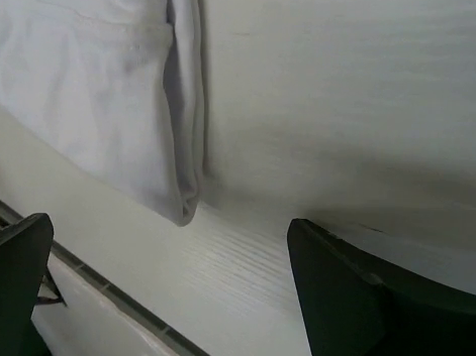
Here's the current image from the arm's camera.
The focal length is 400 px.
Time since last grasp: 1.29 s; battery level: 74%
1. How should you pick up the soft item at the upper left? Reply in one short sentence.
Pinch a raised fold or edge gently between your fingers and lift it slowly.
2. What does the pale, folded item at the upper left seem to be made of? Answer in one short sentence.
It seems to be made of soft fabric.
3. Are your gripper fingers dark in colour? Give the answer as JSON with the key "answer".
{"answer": "yes"}
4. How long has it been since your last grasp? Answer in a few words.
1.29 s
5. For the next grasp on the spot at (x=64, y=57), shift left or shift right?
Left.
